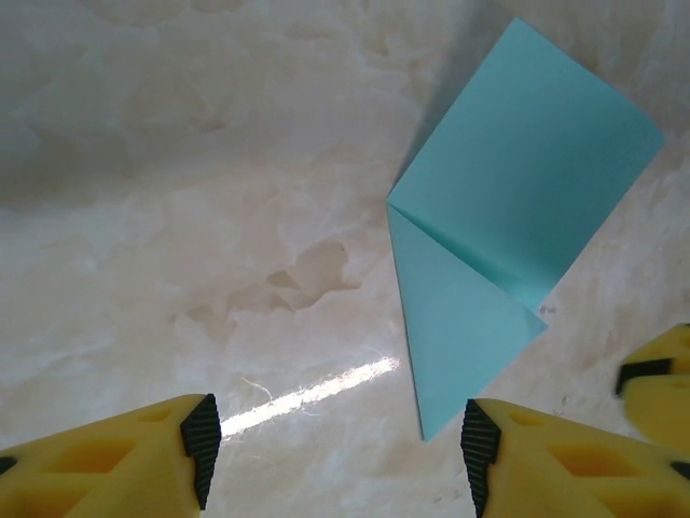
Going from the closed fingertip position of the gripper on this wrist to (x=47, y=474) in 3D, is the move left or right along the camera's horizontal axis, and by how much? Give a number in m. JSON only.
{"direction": "left", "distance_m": 0.042}

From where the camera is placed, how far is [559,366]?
281 millimetres

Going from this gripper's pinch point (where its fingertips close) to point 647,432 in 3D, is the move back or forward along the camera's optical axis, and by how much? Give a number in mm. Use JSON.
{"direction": "forward", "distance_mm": 39}

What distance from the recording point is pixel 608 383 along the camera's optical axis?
30.8cm

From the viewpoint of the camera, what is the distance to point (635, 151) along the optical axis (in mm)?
204

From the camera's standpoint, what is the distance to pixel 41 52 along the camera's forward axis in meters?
0.143

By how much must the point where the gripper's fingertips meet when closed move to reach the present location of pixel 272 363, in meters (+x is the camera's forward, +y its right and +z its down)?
(0.099, -0.031, 0.011)

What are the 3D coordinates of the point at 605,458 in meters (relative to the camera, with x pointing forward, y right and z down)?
(0.068, 0.044, 0.032)

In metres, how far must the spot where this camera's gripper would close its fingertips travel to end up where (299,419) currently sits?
0.118

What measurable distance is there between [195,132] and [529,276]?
17.3 centimetres

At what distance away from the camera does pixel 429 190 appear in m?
0.210

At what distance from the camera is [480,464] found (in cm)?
8.4

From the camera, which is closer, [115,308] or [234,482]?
[115,308]

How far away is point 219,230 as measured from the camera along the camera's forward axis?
0.176 m

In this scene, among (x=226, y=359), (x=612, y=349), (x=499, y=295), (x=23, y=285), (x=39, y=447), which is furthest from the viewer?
(x=612, y=349)

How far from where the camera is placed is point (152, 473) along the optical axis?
6.3 cm

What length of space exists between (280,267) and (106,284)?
0.228 feet

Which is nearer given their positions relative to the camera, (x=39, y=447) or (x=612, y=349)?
(x=39, y=447)

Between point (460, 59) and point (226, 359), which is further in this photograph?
point (460, 59)

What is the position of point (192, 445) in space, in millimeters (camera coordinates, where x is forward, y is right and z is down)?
(79, -27, 34)

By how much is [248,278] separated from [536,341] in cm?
19.1

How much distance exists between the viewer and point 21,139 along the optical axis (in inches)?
5.67

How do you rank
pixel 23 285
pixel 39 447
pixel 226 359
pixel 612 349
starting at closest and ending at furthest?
pixel 39 447 → pixel 23 285 → pixel 226 359 → pixel 612 349

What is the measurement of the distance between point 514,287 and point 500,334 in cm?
2.5

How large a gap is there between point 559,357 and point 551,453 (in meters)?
0.241

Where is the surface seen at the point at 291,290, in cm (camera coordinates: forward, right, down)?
(19.3, -2.1, 1.3)
